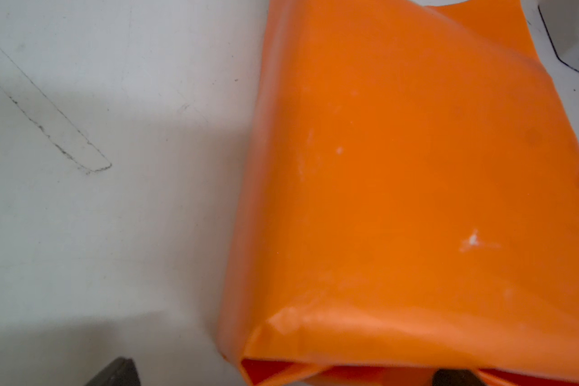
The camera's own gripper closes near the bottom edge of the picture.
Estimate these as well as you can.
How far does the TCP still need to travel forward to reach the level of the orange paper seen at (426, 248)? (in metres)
0.017
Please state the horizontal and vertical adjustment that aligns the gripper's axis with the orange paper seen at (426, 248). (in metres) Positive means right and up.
(0.044, 0.033)
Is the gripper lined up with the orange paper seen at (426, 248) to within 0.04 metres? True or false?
False.
